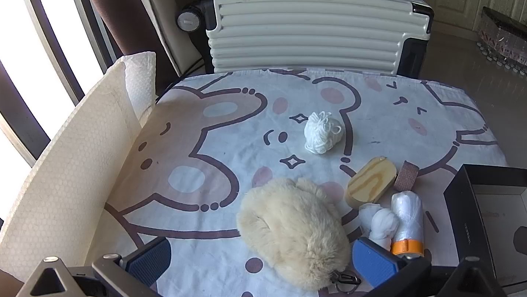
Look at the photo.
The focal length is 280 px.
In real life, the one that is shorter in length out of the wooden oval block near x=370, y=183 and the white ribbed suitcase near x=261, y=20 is the wooden oval block.
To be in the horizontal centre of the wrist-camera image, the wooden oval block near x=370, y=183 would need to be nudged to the left.
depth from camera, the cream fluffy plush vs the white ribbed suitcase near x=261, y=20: closer
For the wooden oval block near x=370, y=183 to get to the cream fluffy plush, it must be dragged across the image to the left.
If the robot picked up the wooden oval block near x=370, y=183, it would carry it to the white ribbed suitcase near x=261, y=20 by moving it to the left in the frame.
